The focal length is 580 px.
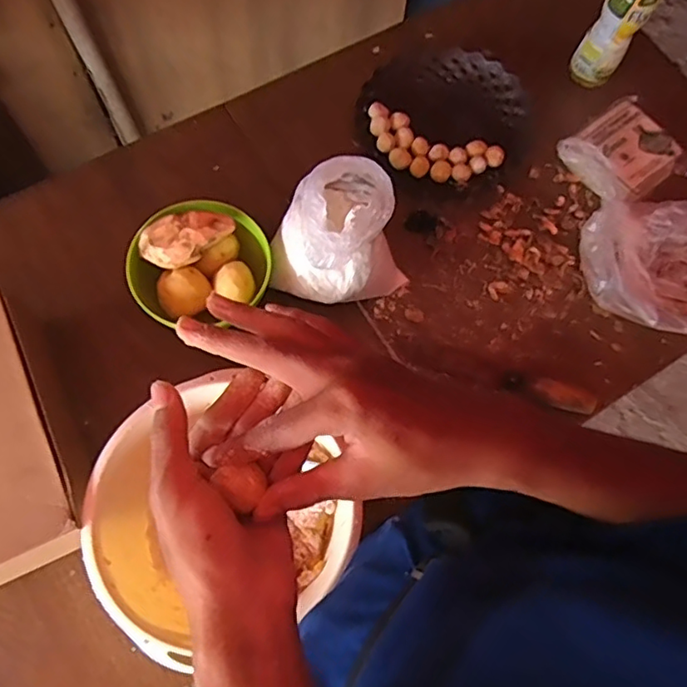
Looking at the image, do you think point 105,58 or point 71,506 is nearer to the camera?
point 71,506

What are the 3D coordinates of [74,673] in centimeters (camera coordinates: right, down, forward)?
(-26.0, 31.9, 56.5)

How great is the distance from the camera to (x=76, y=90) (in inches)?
49.38

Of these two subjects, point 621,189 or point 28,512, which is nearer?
point 28,512

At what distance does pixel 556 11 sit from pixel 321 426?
0.867m

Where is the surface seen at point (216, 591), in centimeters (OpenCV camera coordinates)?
(-5.8, 11.4, 26.9)

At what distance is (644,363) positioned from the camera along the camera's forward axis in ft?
2.363

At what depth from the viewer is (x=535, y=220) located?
0.773m

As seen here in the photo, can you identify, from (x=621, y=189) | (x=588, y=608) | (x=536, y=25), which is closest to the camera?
(x=588, y=608)

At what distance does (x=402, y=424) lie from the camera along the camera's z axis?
29.5 cm

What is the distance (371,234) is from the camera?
60.7 centimetres

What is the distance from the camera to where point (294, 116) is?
2.592 ft

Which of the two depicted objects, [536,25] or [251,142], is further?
[536,25]

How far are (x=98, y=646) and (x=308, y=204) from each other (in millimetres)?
485

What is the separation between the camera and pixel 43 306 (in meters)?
0.680

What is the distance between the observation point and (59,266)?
2.323 ft

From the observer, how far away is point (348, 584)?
0.441 meters

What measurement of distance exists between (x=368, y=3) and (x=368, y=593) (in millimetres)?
1506

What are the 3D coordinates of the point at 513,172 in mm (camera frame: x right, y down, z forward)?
(228, -229, 783)

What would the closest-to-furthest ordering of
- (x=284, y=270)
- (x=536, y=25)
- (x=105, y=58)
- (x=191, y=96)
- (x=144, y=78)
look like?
(x=284, y=270) → (x=536, y=25) → (x=105, y=58) → (x=144, y=78) → (x=191, y=96)

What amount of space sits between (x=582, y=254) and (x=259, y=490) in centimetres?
57.0

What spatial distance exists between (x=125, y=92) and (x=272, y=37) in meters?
0.400

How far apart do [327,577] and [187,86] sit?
125.1cm
